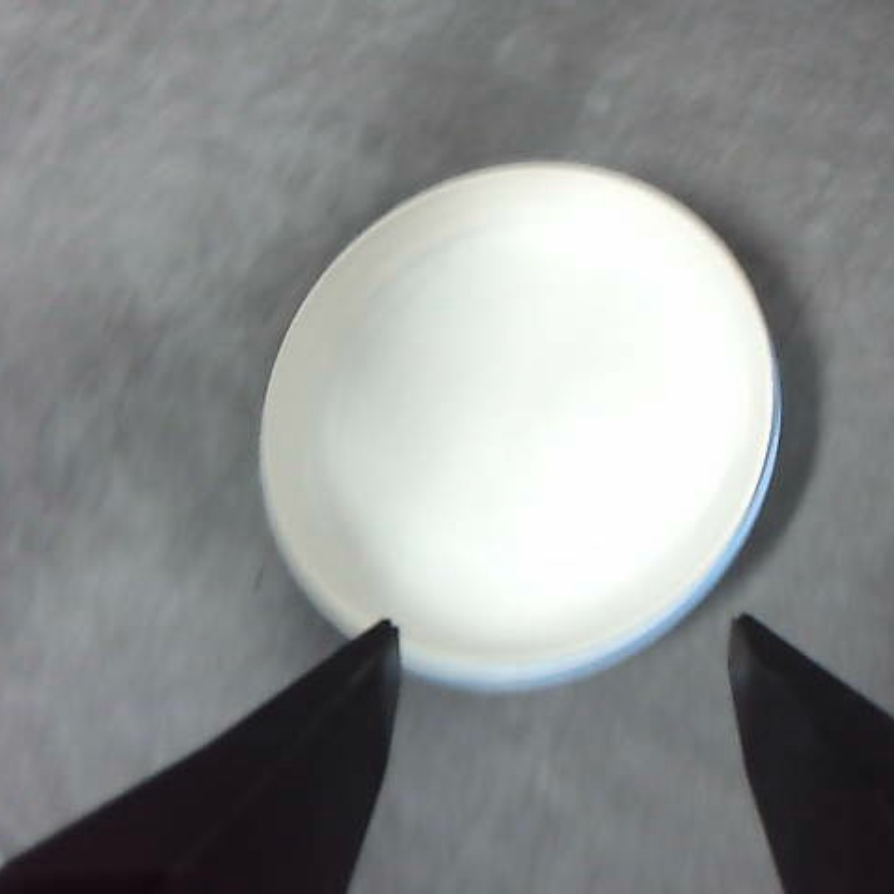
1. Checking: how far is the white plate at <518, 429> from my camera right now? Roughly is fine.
It's about 34 cm away.
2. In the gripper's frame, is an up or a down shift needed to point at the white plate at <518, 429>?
You'd move down.
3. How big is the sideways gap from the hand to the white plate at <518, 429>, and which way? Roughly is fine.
I'd say 2 cm left.
